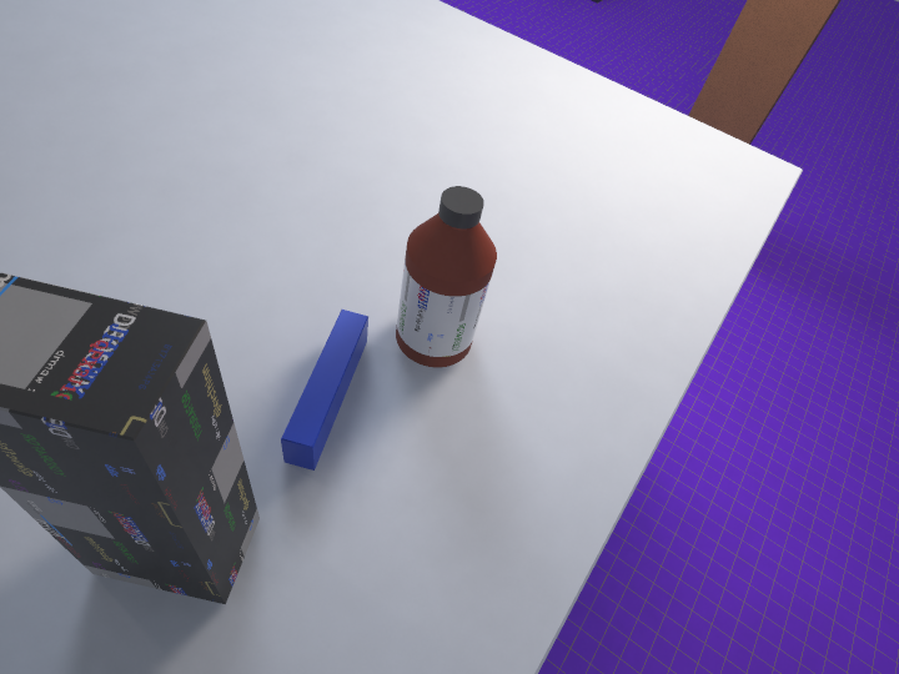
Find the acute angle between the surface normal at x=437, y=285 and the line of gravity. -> roughly 89°
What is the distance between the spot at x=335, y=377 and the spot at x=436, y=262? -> roughly 11.4 centimeters
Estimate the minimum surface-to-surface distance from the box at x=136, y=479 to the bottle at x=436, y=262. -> roughly 17.4 centimeters
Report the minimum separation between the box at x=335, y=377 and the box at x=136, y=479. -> roughly 4.3 centimeters
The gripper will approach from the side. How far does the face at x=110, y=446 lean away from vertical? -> roughly 0°
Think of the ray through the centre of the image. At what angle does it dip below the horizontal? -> roughly 50°
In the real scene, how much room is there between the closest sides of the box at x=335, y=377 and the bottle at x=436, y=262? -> roughly 2.6 centimeters
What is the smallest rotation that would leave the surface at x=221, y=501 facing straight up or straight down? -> roughly 90°
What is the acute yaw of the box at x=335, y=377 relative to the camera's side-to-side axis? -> roughly 78°
